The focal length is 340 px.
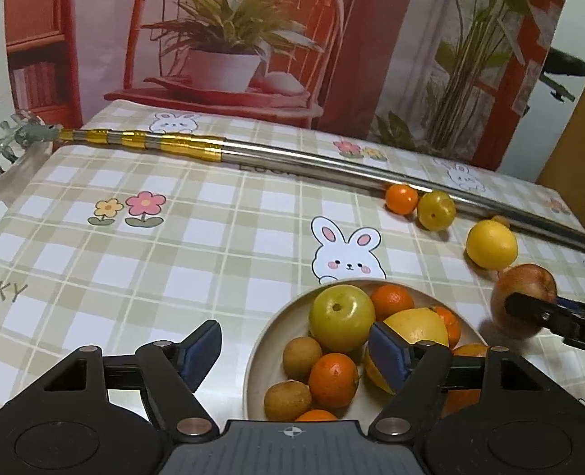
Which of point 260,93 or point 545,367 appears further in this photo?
point 260,93

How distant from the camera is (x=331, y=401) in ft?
0.575

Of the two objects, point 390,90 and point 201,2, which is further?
point 390,90

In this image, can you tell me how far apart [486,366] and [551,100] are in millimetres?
1117

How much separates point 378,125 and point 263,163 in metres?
0.402

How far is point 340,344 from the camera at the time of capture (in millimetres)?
199

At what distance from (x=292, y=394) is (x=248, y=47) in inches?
22.67

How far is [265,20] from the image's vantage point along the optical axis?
1.669 ft

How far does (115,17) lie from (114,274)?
51.8 centimetres

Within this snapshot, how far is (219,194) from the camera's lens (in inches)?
13.19

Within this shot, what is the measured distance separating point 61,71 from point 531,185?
966mm

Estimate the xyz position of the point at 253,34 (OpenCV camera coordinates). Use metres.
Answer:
(-0.070, -0.365, 0.527)

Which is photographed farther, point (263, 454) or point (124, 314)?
point (124, 314)

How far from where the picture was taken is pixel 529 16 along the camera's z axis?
0.468 m

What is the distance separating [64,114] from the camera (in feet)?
1.858

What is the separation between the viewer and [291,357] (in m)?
0.196

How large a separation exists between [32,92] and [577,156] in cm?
115.6

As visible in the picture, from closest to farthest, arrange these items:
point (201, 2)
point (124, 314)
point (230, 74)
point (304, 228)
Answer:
point (124, 314) → point (304, 228) → point (201, 2) → point (230, 74)

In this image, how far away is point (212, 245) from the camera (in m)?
0.282

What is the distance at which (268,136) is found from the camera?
1.461 feet

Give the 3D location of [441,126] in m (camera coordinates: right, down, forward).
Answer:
(0.328, -0.247, 0.668)

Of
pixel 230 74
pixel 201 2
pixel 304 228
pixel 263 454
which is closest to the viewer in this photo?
pixel 263 454

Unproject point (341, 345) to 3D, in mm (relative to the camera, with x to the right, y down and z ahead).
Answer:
(30, 66, 199)
